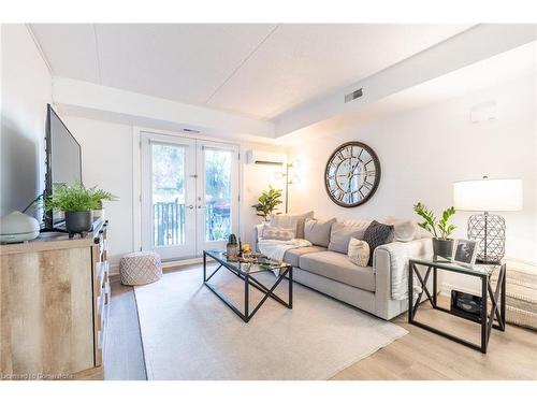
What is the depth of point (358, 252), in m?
2.471
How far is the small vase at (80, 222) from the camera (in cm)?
139.4
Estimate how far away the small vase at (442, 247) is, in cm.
215.6
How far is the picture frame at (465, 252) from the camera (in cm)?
200.6
